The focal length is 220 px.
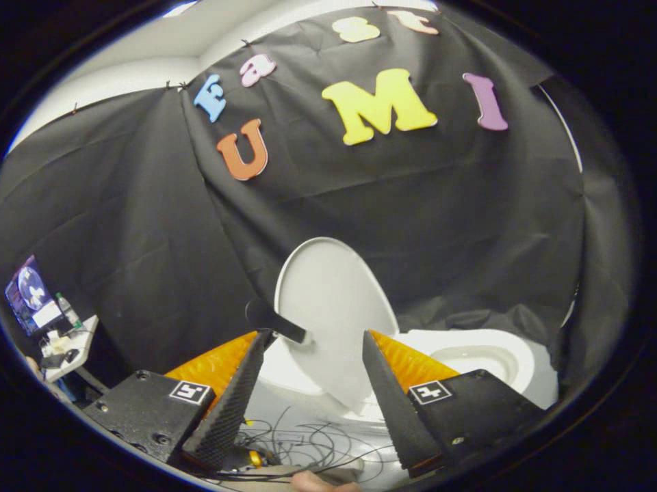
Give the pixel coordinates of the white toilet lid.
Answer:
(331, 294)

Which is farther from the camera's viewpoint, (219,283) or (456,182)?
(219,283)

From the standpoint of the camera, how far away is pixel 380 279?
1.113 meters

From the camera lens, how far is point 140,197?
745 millimetres

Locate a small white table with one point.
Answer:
[83, 343]

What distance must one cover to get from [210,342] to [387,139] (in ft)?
5.105

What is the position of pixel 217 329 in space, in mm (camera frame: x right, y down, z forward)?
(-684, 593, 1150)

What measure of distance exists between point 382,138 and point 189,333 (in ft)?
4.882

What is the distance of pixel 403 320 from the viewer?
1201 millimetres

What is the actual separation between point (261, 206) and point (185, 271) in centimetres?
58.3

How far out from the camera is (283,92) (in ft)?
2.428

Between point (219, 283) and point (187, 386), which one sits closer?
point (187, 386)

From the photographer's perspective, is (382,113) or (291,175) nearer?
(382,113)

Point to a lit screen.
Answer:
(30, 294)

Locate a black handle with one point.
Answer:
(276,321)

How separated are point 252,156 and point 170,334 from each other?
1.191 meters

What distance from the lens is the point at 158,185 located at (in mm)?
813

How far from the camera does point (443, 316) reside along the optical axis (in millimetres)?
1097

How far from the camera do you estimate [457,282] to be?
945 mm

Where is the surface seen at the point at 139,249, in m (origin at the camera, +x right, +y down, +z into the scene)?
(-0.911, 0.017, 0.774)

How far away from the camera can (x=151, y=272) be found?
82.9 cm
